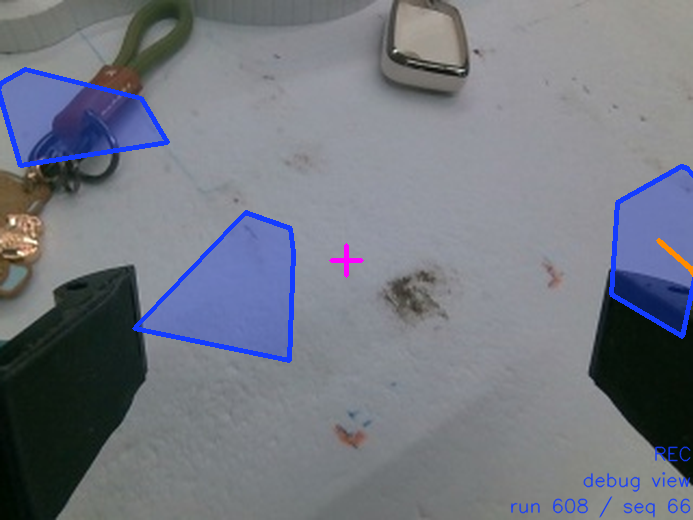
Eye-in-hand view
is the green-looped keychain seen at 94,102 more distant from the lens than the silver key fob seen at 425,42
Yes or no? No.
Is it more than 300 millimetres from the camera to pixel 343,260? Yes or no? No.
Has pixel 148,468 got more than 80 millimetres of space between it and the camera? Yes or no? Yes.
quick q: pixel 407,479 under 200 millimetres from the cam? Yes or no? Yes.
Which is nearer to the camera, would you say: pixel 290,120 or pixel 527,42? pixel 290,120
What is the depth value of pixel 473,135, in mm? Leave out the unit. 215
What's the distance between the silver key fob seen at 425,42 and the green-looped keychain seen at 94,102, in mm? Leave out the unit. 151
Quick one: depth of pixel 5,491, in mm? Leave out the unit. 54
